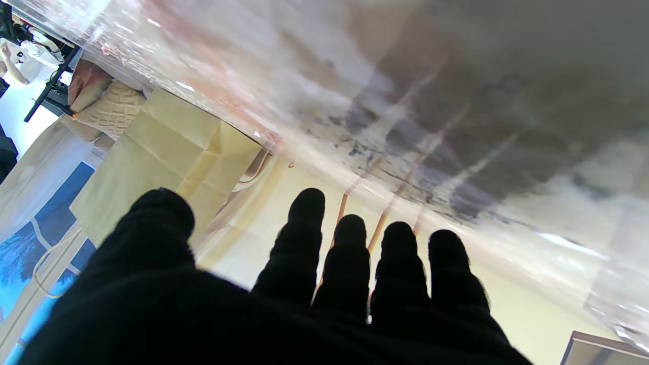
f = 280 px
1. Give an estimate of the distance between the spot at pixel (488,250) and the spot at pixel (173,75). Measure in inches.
11 inches
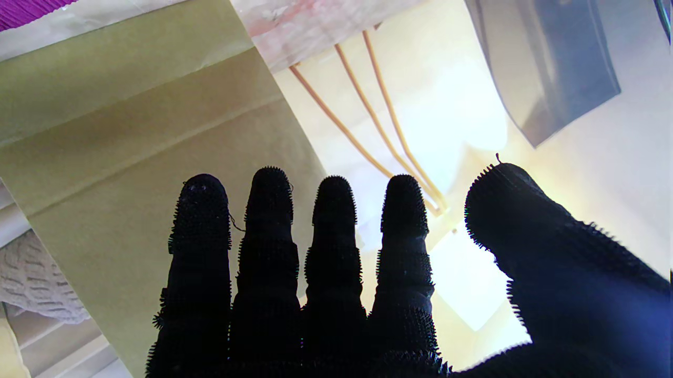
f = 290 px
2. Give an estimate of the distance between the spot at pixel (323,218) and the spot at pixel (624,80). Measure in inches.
40 inches
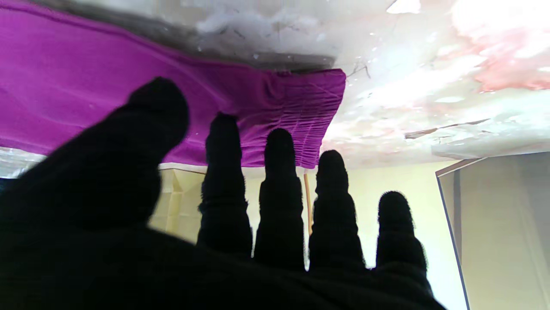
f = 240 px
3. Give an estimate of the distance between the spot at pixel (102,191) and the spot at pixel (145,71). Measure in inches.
4 inches
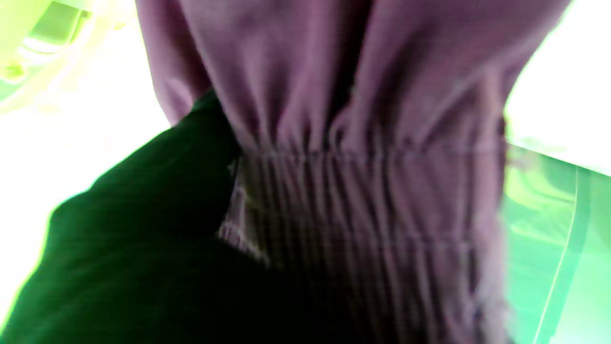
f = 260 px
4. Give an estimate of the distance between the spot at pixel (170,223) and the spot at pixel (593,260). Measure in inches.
23 inches
